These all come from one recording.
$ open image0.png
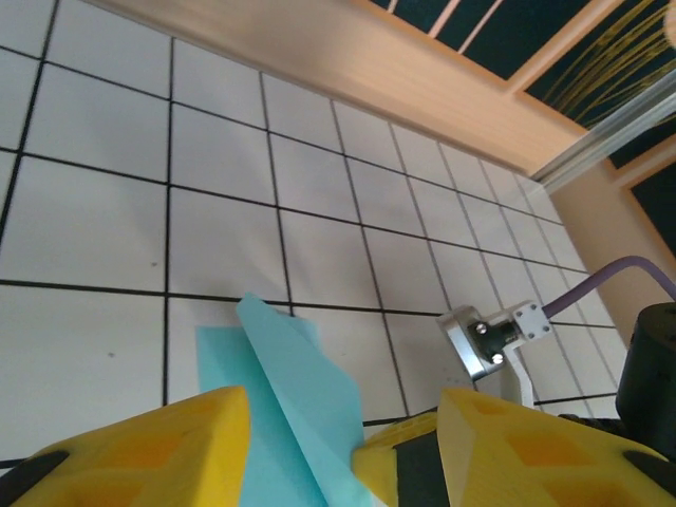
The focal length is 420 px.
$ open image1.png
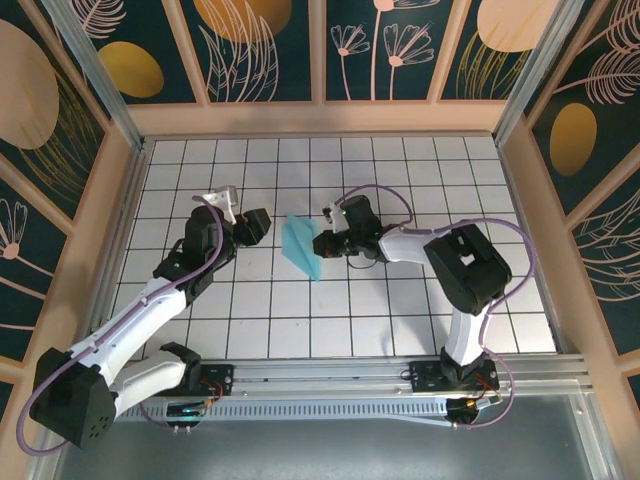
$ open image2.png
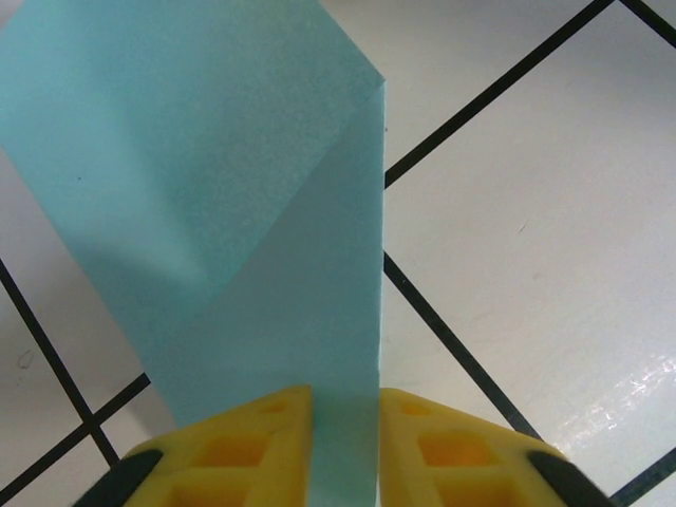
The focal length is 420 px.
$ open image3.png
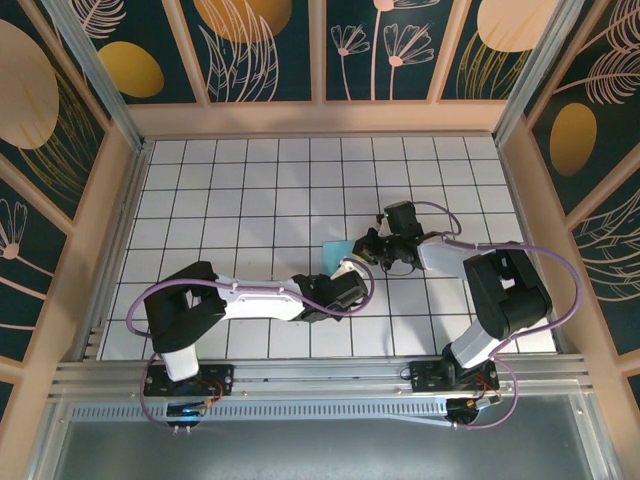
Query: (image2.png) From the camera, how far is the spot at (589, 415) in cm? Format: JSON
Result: {"estimate_cm": 10.5}
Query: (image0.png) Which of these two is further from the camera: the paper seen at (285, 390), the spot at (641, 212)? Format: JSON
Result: {"estimate": "spot at (641, 212)"}
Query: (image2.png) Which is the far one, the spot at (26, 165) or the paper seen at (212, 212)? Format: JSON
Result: {"estimate": "spot at (26, 165)"}
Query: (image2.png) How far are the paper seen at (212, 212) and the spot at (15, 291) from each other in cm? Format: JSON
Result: {"estimate_cm": 7.7}
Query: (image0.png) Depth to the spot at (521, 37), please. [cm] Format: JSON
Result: {"estimate_cm": 56.8}
